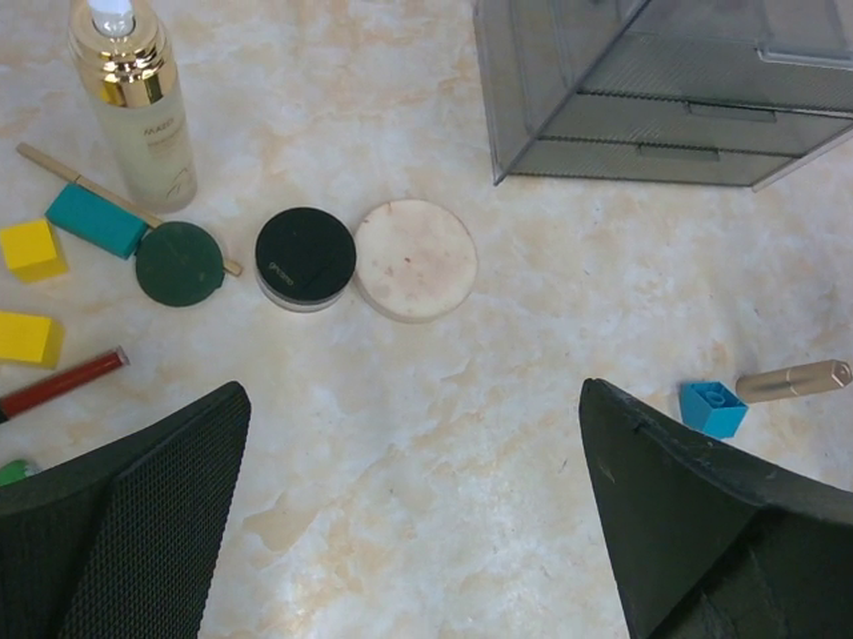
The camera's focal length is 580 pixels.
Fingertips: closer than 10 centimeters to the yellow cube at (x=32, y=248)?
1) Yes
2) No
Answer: 2) No
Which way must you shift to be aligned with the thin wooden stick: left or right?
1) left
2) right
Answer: 1) left
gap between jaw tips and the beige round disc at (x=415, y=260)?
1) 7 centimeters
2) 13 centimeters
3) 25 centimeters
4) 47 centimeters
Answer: 3) 25 centimeters
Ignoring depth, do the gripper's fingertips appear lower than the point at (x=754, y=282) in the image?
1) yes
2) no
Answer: 1) yes
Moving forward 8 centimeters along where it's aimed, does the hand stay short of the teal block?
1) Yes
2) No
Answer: 1) Yes
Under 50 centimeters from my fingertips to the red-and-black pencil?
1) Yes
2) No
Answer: 1) Yes
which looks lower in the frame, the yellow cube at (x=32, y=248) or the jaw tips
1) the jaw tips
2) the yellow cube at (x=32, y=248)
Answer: 1) the jaw tips
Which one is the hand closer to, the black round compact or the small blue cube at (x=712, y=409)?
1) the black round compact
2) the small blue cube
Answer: 1) the black round compact
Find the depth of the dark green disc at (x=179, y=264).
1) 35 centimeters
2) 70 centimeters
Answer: 1) 35 centimeters
